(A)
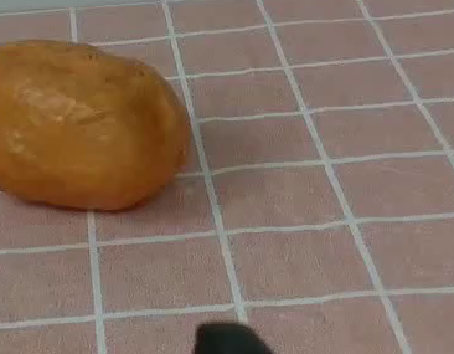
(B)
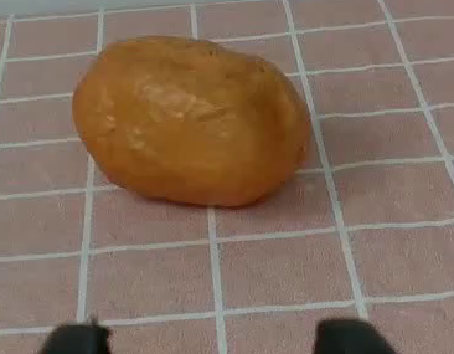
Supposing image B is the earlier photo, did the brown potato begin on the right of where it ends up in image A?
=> yes
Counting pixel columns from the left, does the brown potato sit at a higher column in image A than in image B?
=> no
